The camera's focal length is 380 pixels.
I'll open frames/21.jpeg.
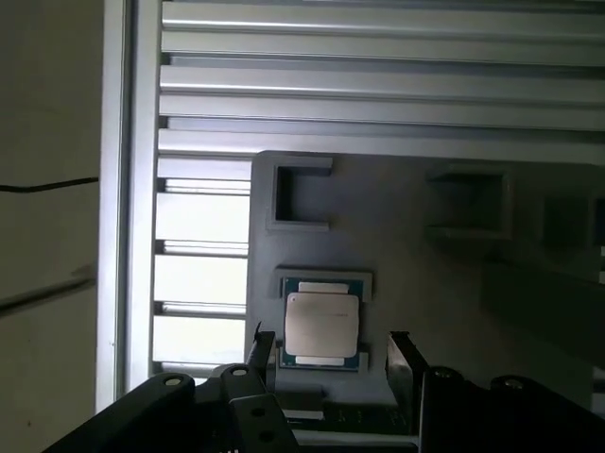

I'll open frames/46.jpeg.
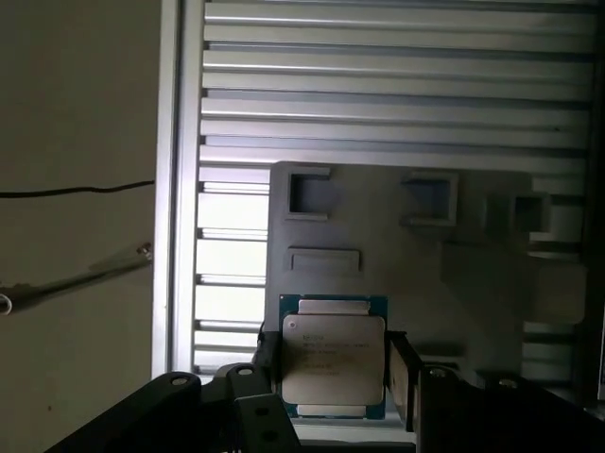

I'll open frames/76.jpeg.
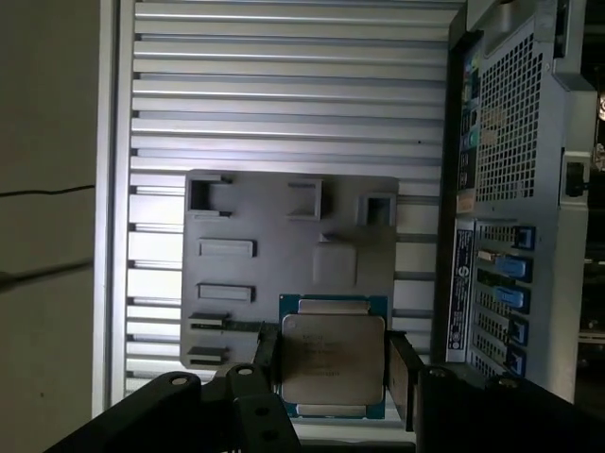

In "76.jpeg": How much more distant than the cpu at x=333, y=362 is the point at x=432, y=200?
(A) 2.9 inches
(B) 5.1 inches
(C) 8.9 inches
C
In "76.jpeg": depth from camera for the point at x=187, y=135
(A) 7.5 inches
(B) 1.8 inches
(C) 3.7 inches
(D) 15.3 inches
D
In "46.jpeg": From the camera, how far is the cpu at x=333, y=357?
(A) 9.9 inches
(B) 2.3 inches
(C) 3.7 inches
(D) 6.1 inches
D
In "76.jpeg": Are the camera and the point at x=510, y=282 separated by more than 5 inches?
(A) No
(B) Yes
B
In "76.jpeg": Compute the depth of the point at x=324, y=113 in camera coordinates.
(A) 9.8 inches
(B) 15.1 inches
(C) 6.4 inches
B
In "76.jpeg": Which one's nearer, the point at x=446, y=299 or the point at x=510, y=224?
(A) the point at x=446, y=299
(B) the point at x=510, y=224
B
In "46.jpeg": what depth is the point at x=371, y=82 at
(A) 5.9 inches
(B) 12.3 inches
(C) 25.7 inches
B
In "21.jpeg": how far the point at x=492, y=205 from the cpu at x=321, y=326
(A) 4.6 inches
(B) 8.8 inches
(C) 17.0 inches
A
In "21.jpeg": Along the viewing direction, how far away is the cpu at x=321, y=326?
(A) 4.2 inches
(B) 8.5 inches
B
